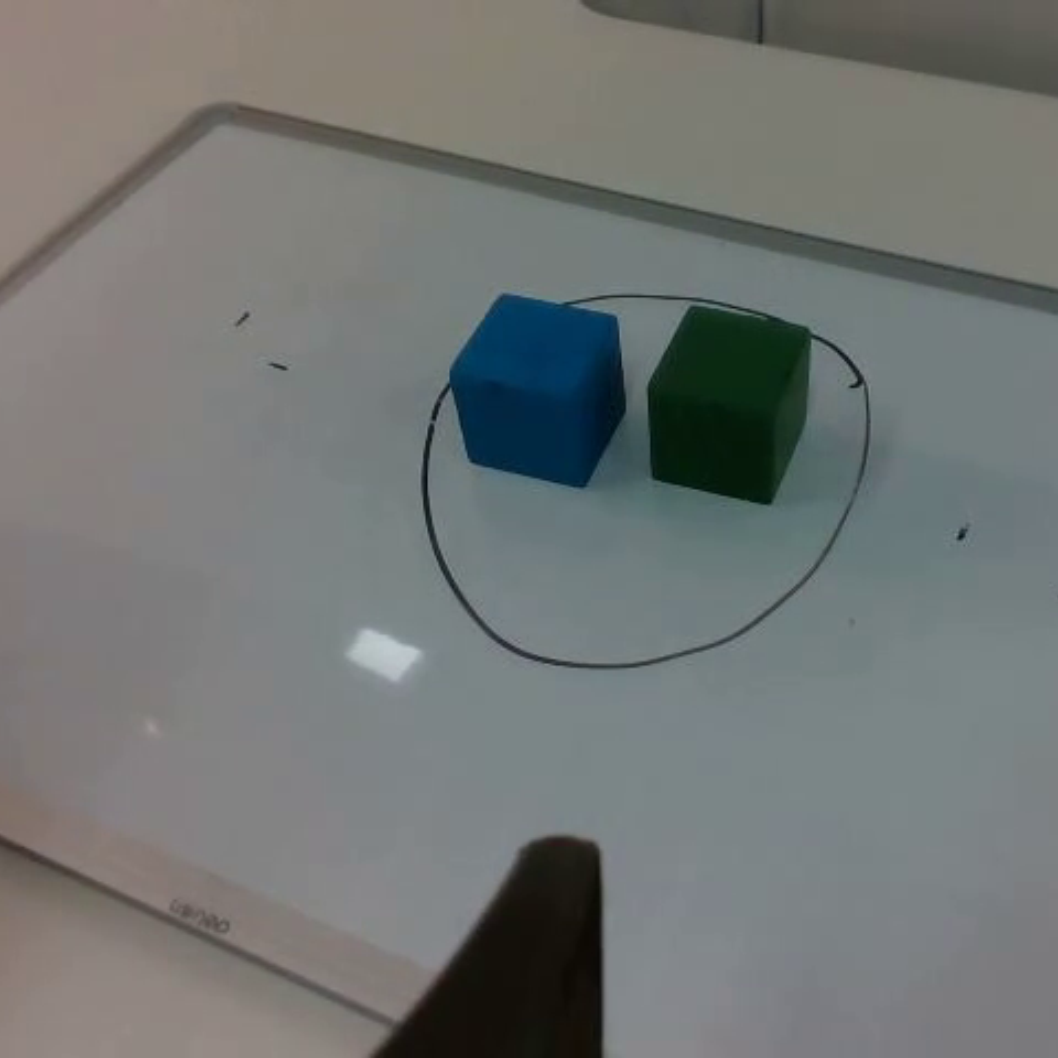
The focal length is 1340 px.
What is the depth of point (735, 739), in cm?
44.3
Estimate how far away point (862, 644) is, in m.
0.467
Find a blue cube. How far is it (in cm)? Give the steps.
Location: (536, 375)
Opposite edges: (518, 473), (557, 304)
Size in pixels = sqrt((557 - 518)^2 + (473 - 304)^2) = 173 px
True size ≈ 6.7 cm
Distance from the camera = focal length * true size / size in pixels = 1340 * 6.7 / 173 = 51.9 cm
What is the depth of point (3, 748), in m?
0.454
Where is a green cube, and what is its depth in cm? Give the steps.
Location: (728, 391)
Opposite edges: (708, 489), (745, 317)
Size in pixels = sqrt((745 - 708)^2 + (489 - 317)^2) = 176 px
True size ≈ 6.6 cm
Distance from the camera = focal length * true size / size in pixels = 1340 * 6.6 / 176 = 50.2 cm
